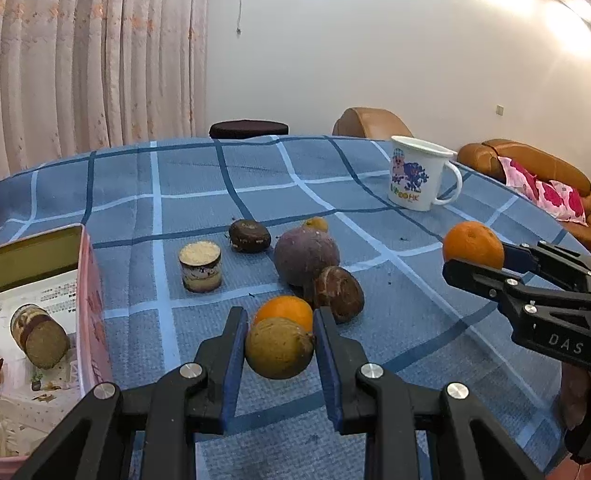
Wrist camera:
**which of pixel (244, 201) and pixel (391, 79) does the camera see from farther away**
pixel (391, 79)

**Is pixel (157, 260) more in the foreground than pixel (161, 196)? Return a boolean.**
true

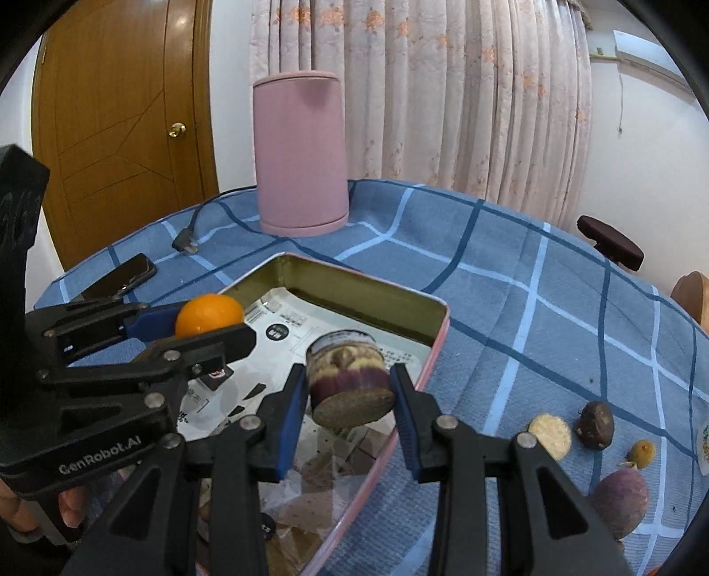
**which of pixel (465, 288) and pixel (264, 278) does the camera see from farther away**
pixel (465, 288)

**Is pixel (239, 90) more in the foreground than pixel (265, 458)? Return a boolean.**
false

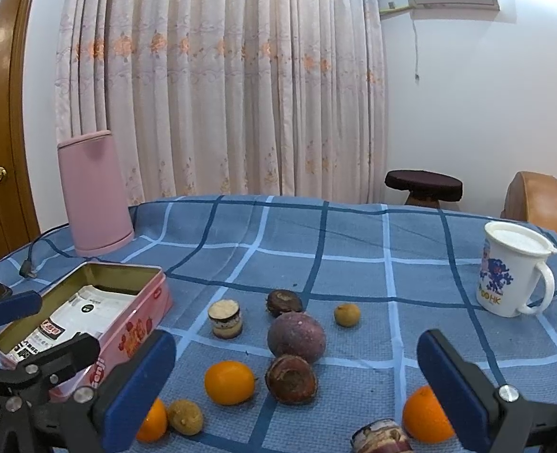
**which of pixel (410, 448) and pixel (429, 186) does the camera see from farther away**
pixel (429, 186)

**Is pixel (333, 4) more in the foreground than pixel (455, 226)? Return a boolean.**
false

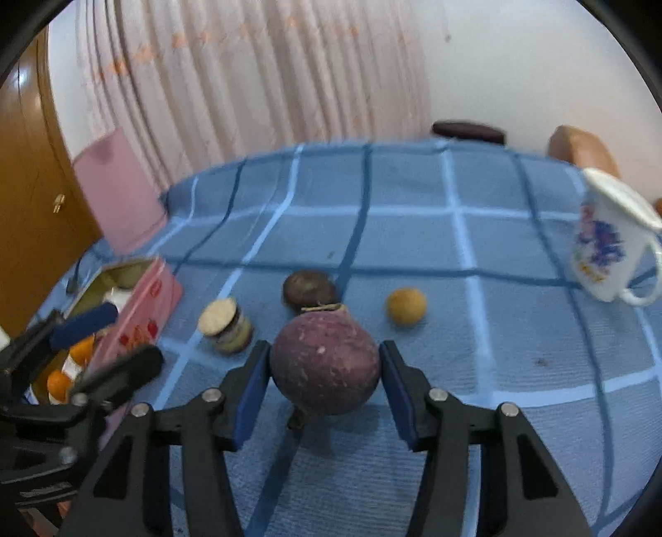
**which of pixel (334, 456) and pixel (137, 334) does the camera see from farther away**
pixel (137, 334)

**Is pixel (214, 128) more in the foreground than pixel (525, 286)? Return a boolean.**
false

